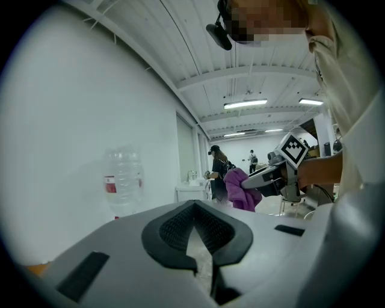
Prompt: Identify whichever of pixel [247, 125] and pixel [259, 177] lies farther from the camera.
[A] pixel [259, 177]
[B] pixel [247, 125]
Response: B

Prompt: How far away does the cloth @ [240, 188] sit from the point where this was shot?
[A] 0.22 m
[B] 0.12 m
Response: A

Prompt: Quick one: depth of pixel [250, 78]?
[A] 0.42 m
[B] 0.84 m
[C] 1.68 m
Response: C

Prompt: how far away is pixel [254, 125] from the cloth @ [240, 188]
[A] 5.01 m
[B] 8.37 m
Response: A

